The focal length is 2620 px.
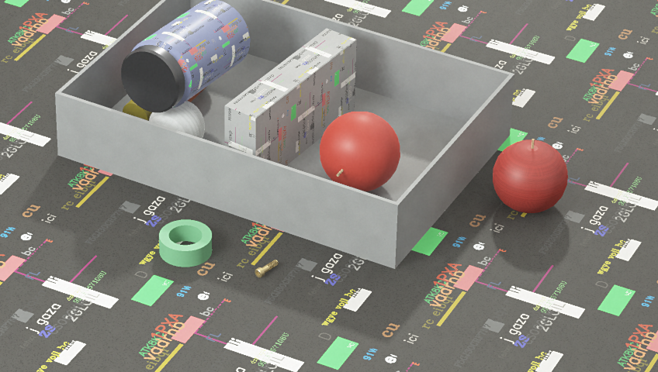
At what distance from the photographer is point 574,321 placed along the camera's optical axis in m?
2.44

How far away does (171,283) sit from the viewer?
8.104ft

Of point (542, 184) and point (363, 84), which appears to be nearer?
point (542, 184)

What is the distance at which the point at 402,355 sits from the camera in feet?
7.84

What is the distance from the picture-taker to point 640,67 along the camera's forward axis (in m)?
2.79

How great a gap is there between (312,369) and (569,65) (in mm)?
582

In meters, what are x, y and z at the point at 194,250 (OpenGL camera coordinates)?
(-0.127, -0.061, -2.482)

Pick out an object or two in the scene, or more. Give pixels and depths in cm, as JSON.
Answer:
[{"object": "jar", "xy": [185, 56], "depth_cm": 256.5}]

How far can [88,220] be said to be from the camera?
2548 millimetres

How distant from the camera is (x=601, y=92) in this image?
108.38 inches

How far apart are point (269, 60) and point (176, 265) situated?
1.207 feet

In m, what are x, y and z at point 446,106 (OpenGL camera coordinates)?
(0.121, 0.082, -2.699)

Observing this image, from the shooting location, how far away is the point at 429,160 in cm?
264.0

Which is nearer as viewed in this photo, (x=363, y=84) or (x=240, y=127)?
(x=240, y=127)

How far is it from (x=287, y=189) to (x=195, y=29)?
0.20 metres

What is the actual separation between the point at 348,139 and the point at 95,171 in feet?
0.87

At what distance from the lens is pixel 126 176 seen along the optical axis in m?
2.61
